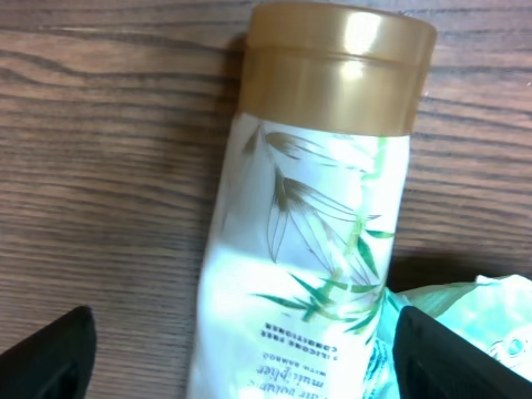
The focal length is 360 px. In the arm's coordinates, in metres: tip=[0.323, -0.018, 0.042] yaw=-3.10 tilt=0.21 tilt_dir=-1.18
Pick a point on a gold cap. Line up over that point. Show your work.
Gold cap: pixel (338, 62)
Where the gripper would land: (240, 297)
Error right in the image ~ 0.023 m
Error up in the image ~ 0.067 m
Image right, in the arm's axes = (cos(yaw), sin(yaw)) = (cos(-3.10), sin(-3.10)) = (-0.999, -0.042)
Image up, in the arm's axes = (-sin(yaw), cos(yaw)) = (0.042, -0.999)
Move = error right * image right + error up * image up = 0.023 * (-0.999, -0.042) + 0.067 * (0.042, -0.999) = (-0.020, -0.068) m
Goal = tip + move = (0.323, -0.018) + (-0.020, -0.068) = (0.303, -0.086) m
Distance to move = sqrt((-0.020)**2 + (-0.068)**2) = 0.071 m
Lined up before the move (within 0.02 m)? 0.071 >= 0.02, so no
